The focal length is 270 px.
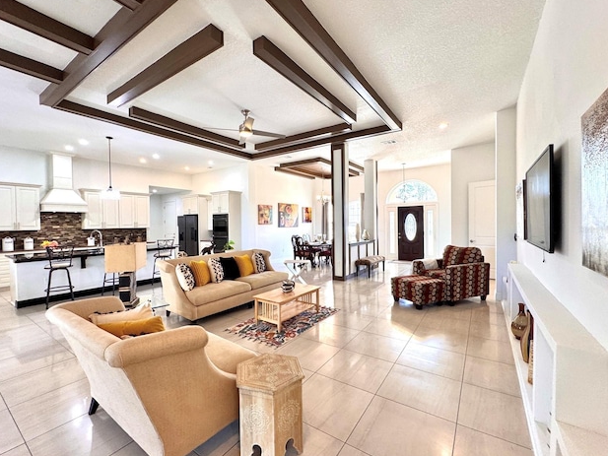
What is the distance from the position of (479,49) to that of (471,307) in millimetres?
3517

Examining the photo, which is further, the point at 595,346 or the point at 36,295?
the point at 36,295

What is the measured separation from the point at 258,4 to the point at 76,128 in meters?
4.76

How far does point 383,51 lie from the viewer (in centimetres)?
304

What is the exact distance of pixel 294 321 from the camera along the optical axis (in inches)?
146

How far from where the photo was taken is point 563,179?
173 cm

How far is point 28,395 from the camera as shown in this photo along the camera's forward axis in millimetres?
2172

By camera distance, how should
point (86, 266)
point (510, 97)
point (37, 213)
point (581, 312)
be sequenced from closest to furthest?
1. point (581, 312)
2. point (510, 97)
3. point (86, 266)
4. point (37, 213)

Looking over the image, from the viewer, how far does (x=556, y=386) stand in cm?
117

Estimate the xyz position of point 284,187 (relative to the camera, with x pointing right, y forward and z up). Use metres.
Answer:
(-0.70, 9.54, 1.44)

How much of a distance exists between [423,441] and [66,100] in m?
5.84

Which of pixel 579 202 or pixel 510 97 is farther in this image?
pixel 510 97

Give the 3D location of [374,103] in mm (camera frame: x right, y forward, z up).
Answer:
(1066, 4040, 1864)

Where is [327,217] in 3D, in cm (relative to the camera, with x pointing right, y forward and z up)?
(100, 1131, 45)

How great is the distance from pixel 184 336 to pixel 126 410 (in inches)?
24.3

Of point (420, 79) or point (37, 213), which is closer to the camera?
point (420, 79)

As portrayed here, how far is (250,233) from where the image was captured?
8148 mm

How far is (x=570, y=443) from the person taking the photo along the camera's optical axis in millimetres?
1031

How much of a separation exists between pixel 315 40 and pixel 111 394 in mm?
3207

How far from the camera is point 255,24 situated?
2.57 m

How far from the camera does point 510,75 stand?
139 inches

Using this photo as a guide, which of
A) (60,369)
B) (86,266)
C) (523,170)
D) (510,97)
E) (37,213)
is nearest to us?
(60,369)

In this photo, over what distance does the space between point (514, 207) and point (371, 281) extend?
306 cm
